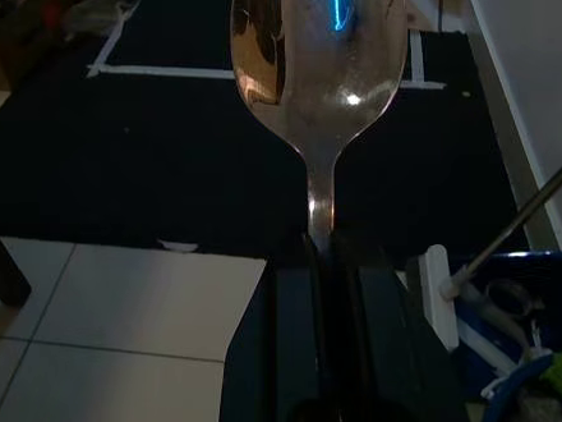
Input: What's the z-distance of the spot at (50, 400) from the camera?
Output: About 86.1 cm
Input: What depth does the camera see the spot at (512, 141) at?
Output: About 109.1 cm
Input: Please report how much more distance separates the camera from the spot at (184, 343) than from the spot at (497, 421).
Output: About 34.3 cm
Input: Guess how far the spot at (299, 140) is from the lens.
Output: About 11.7 cm
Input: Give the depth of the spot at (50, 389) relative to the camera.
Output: About 87.0 cm
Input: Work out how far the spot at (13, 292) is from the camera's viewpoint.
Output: About 94.6 cm
